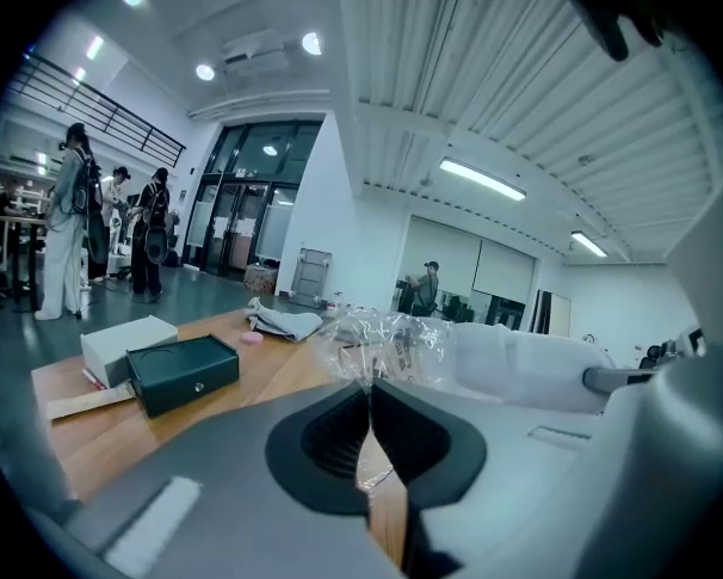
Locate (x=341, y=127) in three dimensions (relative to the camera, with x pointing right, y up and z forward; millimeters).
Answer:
(-212, 1651, 1469)

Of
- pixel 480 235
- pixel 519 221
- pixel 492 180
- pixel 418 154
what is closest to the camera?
pixel 492 180

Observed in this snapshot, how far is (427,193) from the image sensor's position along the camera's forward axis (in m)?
2.874

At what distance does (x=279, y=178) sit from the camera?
347.2 centimetres

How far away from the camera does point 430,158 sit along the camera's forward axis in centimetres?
191.8

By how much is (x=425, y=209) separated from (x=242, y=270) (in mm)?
4118

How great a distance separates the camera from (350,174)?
242.8 centimetres

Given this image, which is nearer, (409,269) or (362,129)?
(362,129)

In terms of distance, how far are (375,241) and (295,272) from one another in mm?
1629

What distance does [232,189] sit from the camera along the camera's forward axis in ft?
11.564

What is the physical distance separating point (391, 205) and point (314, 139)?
2.546 meters

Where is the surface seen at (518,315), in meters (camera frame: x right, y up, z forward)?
(3.645, -0.609, 3.359)

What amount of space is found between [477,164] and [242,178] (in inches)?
186.10

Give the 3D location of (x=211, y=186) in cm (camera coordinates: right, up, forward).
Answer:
(-379.8, 259.4, 346.3)

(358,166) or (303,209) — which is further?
(303,209)

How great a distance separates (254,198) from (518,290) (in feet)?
20.985

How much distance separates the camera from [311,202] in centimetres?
325.7

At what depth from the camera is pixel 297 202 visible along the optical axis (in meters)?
3.268

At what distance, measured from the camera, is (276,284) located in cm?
341.0

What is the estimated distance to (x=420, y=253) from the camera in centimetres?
337.3

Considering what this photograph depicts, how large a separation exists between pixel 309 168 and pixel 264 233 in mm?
1681

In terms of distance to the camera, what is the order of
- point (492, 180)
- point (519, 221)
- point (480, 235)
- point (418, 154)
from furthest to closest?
point (480, 235) > point (519, 221) > point (418, 154) > point (492, 180)

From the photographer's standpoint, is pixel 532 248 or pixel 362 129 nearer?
pixel 362 129
